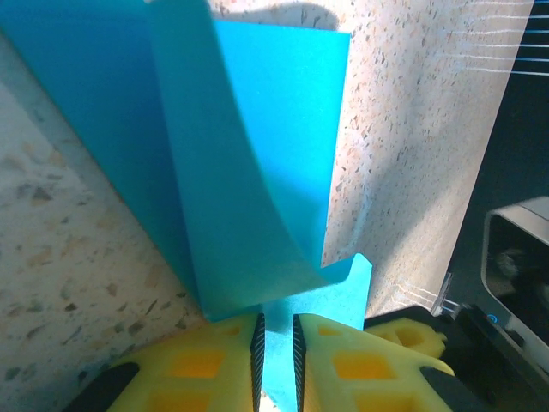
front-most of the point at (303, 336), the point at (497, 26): The point at (303, 336)
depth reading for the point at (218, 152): 6.5 cm
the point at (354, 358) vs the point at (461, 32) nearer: The point at (354, 358)
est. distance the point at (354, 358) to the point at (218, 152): 4.9 cm
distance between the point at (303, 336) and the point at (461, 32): 20.2 cm
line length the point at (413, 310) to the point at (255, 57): 14.0 cm
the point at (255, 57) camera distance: 6.7 cm
